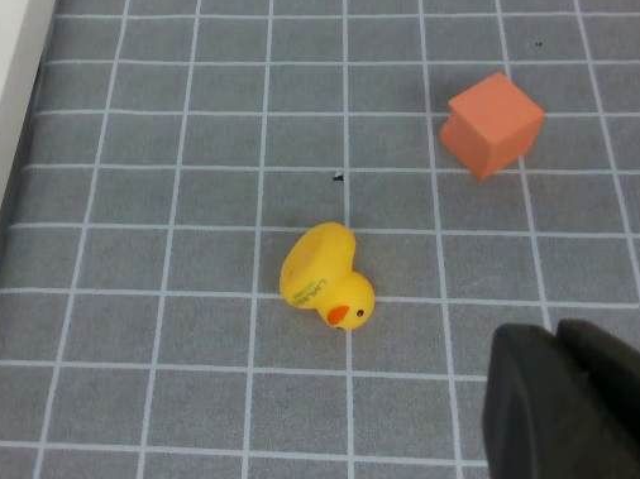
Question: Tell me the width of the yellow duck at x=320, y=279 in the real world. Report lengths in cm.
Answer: approximately 5 cm

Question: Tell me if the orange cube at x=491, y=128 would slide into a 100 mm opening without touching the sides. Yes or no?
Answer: yes

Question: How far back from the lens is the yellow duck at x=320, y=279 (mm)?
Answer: approximately 366 mm

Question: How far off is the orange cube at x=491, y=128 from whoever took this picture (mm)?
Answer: approximately 410 mm

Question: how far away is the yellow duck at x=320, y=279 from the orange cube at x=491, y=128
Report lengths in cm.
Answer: approximately 13 cm

